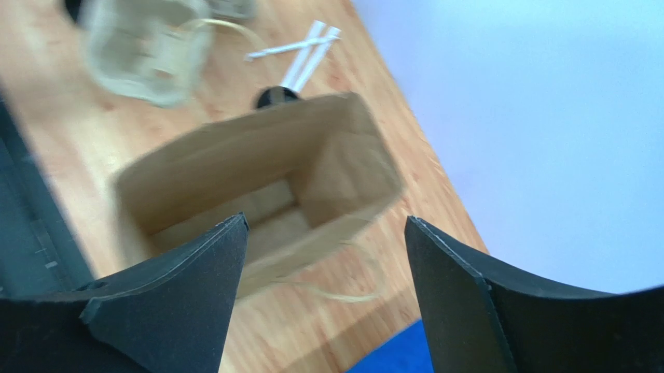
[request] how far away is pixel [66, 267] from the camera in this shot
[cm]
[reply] Around 48.1 cm
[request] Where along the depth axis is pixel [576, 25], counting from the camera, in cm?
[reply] Around 47.8 cm
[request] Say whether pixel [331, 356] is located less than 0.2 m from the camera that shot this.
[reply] Nope
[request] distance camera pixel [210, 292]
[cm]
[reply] Around 10.5 cm
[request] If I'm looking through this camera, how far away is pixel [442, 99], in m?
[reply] Around 0.719 m
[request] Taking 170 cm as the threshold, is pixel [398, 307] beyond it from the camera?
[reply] Nope
